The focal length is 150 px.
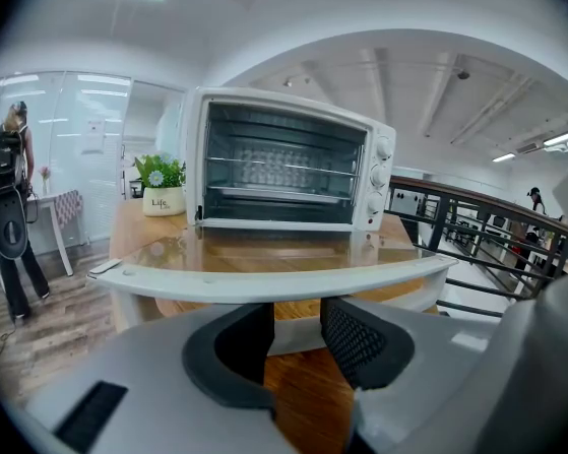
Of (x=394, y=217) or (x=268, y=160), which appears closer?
(x=268, y=160)

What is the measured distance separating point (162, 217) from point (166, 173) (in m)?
0.12

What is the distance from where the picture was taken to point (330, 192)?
31.4cm

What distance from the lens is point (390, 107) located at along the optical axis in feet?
9.59

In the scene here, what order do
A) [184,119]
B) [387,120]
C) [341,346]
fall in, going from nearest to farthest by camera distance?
[341,346]
[184,119]
[387,120]

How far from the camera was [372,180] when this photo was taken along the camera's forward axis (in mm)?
285

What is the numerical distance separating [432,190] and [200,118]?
1076 millimetres

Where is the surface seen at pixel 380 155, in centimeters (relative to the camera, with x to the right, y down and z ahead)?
(20.4, -15.1, 26.7)

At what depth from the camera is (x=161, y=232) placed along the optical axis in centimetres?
28.0

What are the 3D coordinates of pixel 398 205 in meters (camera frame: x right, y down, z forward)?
(4.714, -0.831, 5.253)

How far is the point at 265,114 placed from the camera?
23.4cm

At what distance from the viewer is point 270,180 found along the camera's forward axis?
283 mm

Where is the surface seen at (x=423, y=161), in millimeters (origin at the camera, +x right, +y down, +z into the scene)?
(4789, -2218, 3769)

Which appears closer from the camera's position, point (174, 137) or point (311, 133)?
point (311, 133)

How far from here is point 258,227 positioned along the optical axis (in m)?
0.28

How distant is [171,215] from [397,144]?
6181 millimetres

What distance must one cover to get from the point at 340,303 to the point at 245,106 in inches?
12.01

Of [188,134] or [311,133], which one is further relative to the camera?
[311,133]

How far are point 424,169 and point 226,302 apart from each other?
21.648ft

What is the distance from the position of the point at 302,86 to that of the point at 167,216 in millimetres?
4296

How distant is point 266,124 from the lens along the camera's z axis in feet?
0.80

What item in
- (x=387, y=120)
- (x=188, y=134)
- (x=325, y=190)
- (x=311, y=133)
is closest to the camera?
(x=188, y=134)

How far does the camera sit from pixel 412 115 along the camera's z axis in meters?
2.83
